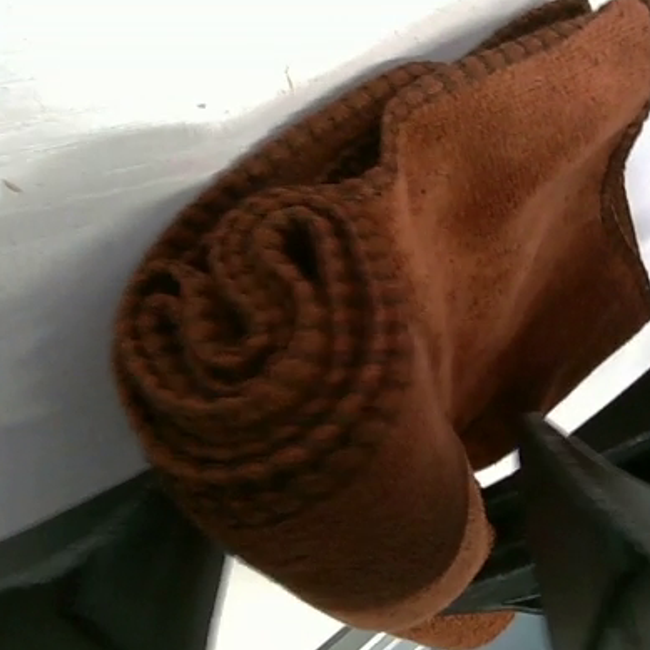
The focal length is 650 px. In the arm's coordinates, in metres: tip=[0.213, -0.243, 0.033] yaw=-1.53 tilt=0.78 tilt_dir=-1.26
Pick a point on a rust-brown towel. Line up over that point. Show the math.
Rust-brown towel: at (361, 293)
Going straight down, the gripper lands at: (382, 422)
Error right in the image ~ -0.017 m
Error up in the image ~ 0.053 m
Image right, in the arm's axes = (cos(yaw), sin(yaw)) = (cos(-1.53), sin(-1.53)) = (0.041, -0.999)
Image up, in the arm's axes = (-sin(yaw), cos(yaw)) = (0.999, 0.041)
Move = error right * image right + error up * image up = -0.017 * (0.041, -0.999) + 0.053 * (0.999, 0.041) = (0.052, 0.019) m
Target = tip + move = (0.213, -0.243) + (0.052, 0.019) = (0.265, -0.224) m
Distance to move = sqrt(0.052**2 + 0.019**2) = 0.055 m
Lined up before the move (within 0.02 m)? 0.055 >= 0.02, so no
